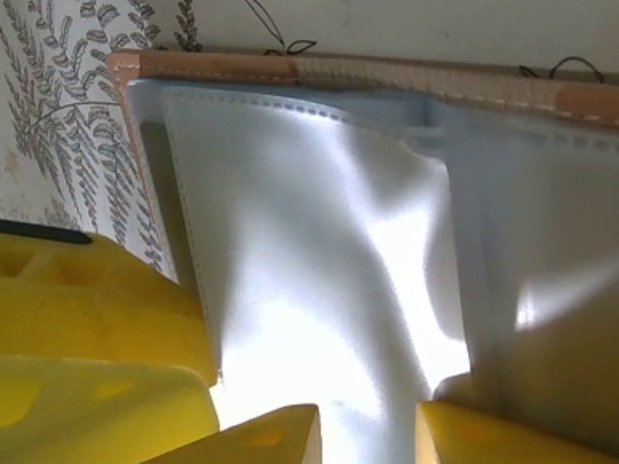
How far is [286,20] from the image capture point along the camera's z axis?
3.72 inches

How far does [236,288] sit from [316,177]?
1.43 inches

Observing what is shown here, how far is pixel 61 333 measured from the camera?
120 mm

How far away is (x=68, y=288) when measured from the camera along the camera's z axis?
0.390 ft

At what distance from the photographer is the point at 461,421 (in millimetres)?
82

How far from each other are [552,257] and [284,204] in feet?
0.140

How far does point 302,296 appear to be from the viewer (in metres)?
0.104

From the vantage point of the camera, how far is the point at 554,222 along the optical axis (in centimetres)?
6.7

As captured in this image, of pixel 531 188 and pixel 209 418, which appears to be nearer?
pixel 531 188

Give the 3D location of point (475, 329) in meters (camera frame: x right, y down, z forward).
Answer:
(0.022, 0.013, 0.081)

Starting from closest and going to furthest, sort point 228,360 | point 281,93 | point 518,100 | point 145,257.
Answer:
point 518,100 < point 281,93 < point 228,360 < point 145,257

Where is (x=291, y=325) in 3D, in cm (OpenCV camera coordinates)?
(-0.3, 1.6, 10.9)

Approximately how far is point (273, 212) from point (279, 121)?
0.054ft

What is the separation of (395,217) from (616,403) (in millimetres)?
35

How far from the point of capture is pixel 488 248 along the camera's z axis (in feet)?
0.246

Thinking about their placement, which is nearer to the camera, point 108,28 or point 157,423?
point 157,423

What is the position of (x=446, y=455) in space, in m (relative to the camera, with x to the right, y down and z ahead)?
(0.016, 0.026, 0.073)

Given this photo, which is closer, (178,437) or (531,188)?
(531,188)

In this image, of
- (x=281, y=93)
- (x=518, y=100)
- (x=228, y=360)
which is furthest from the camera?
(x=228, y=360)

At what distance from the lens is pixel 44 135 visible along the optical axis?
0.212m

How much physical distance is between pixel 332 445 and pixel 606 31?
0.274ft

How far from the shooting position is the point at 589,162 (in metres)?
0.062

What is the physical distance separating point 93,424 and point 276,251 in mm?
36
